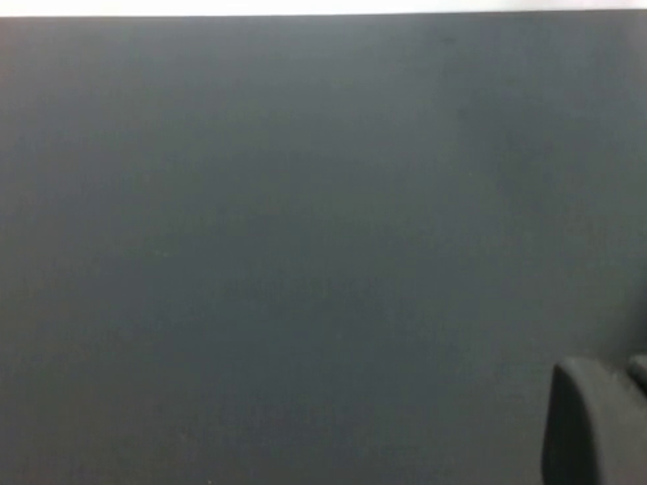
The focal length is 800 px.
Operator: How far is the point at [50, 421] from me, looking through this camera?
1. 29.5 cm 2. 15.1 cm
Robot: 1
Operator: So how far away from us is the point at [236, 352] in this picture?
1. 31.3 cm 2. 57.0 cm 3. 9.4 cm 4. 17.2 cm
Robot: 1
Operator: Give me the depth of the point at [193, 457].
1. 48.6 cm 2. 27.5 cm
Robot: 2
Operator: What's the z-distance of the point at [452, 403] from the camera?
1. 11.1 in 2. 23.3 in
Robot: 1
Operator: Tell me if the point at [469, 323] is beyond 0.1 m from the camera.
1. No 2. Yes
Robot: 2
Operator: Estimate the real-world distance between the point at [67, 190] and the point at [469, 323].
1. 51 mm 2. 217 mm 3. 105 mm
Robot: 2
